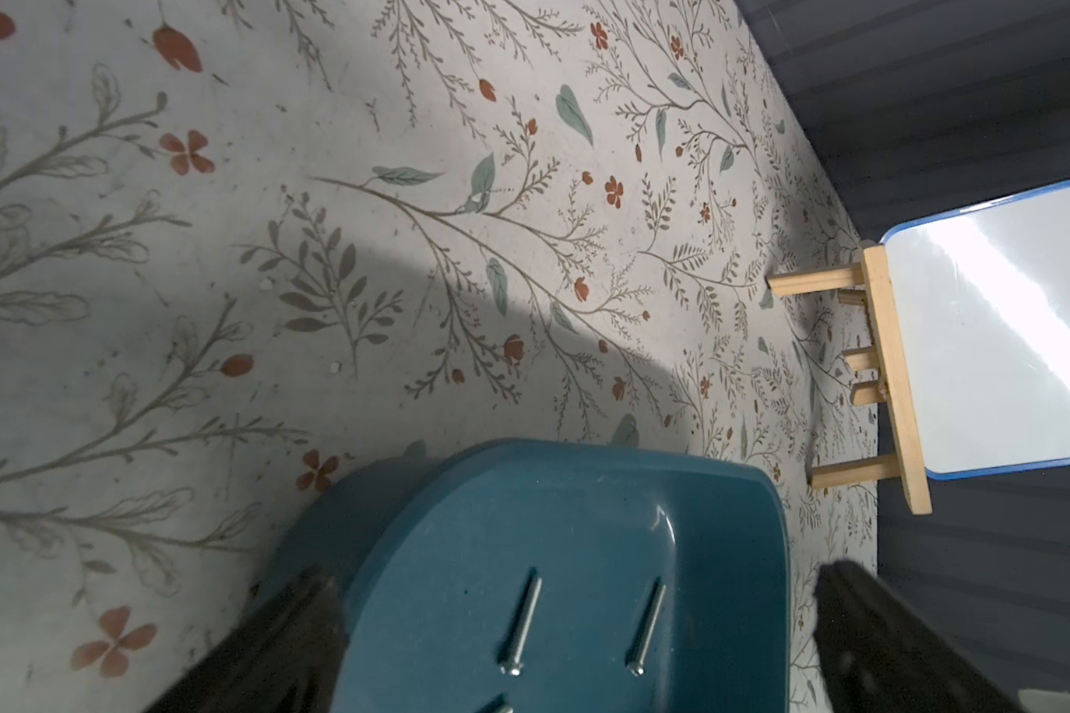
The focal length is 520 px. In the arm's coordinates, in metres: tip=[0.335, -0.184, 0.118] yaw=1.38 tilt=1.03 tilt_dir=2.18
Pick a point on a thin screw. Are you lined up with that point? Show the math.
Thin screw: pixel (509, 664)
Spot straight below the gripper: (326, 514)
Offset right in the image ≈ 0.073 m
Offset up in the image ≈ -0.059 m
Image right, in the arm's axes = (cos(yaw), sin(yaw)) = (cos(1.38), sin(1.38)) = (0.190, 0.982)
Image up, in the arm's axes = (-sin(yaw), cos(yaw)) = (-0.982, 0.190)
Move = offset right × image right + offset up × image up = 0.073 × (0.190, 0.982) + (-0.059) × (-0.982, 0.190) = (0.072, 0.060) m
New position = tip + move = (0.335, -0.184) + (0.072, 0.060) = (0.407, -0.124) m
Distance to move = √(0.072² + 0.060²) = 0.094 m
Lined up (within 0.02 m)? 0.094 ≥ 0.02, so no
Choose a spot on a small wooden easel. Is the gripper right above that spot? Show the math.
Small wooden easel: pixel (883, 359)
Spot straight below the gripper: (326, 514)
Offset right in the image ≈ 0.384 m
Offset up in the image ≈ 0.060 m
Image right, in the arm's axes = (cos(yaw), sin(yaw)) = (cos(1.38), sin(1.38)) = (0.190, 0.982)
Image up, in the arm's axes = (-sin(yaw), cos(yaw)) = (-0.982, 0.190)
Move = offset right × image right + offset up × image up = 0.384 × (0.190, 0.982) + 0.060 × (-0.982, 0.190) = (0.014, 0.388) m
New position = tip + move = (0.335, -0.184) + (0.014, 0.388) = (0.349, 0.204) m
Distance to move = √(0.014² + 0.388²) = 0.388 m
Lined up (within 0.02 m)? 0.388 ≥ 0.02, so no
